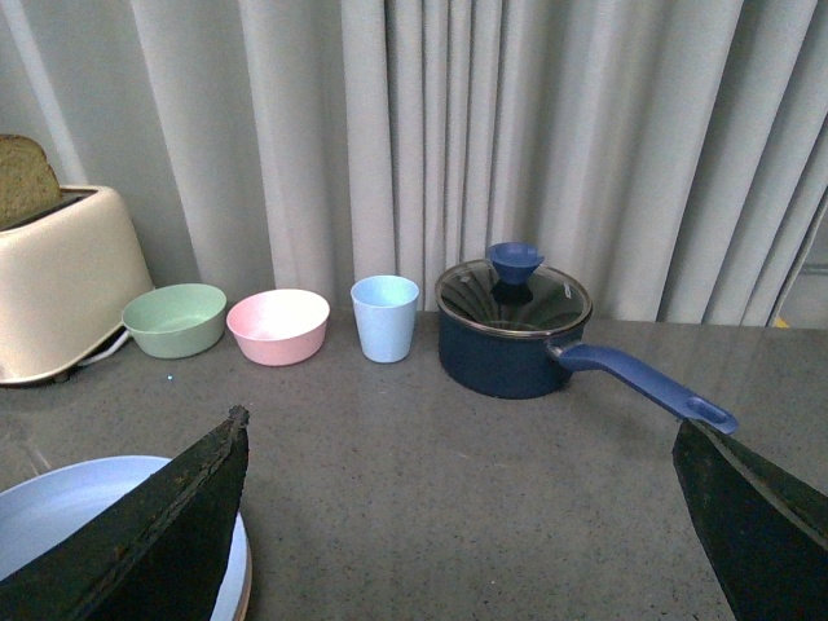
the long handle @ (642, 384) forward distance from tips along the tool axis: 0.25 meters.
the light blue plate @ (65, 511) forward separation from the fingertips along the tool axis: 0.18 meters.
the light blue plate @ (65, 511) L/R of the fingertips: Left.
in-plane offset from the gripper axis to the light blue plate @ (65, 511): Left by 0.27 meters, down by 0.25 meters.
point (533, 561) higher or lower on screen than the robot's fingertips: Lower.
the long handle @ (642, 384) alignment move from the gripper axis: Right by 0.17 meters, down by 0.18 meters.
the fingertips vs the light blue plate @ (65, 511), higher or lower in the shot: Higher.
